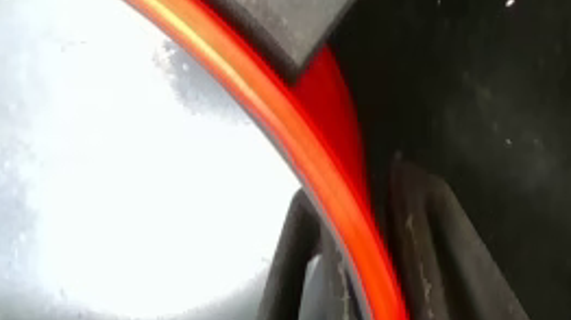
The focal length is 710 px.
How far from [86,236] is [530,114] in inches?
3.66

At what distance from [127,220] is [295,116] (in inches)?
3.13

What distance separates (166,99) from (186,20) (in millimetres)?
63

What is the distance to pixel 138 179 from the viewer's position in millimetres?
141

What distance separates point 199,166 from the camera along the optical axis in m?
0.138

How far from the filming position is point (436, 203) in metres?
0.105

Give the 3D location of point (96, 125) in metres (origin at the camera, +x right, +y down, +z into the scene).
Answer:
(-0.036, -0.006, 0.137)

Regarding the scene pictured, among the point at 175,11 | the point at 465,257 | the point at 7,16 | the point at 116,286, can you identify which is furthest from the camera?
the point at 116,286

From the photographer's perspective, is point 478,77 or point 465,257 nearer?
point 465,257

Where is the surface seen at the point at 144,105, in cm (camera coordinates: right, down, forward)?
(-2.6, -1.0, 13.4)

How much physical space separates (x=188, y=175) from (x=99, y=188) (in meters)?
0.019

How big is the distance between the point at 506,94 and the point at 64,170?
0.287ft

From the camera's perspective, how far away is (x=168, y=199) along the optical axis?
0.464 feet

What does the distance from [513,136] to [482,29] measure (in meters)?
0.022

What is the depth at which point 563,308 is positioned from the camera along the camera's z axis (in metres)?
0.153

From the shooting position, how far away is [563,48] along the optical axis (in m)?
0.130

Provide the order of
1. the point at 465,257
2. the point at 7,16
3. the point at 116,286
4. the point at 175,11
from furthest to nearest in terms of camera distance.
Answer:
1. the point at 116,286
2. the point at 7,16
3. the point at 465,257
4. the point at 175,11

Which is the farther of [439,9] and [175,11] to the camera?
[439,9]

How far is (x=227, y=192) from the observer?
0.139m

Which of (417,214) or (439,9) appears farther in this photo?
(439,9)

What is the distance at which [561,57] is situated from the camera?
0.429 feet

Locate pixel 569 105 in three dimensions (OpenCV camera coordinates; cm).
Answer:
(5.5, -1.0, 13.4)

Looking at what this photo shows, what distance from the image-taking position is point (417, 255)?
95 millimetres
